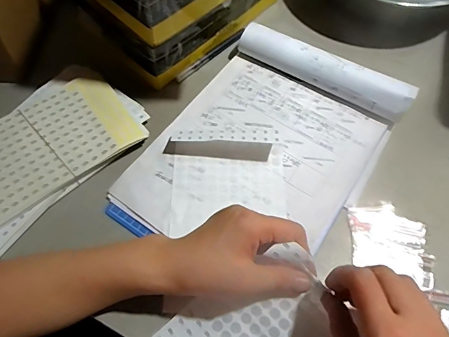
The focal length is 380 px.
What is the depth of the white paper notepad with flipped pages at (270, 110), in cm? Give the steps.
Endpoints: (298, 39), (172, 236)
True span ≈ 26.6 cm
Span in the image = √((298 − 172)² + (236 − 39)²) = 234 px
Depth = focal length × true span / span in the image = 380 × 26.6 / 234 = 43.2 cm
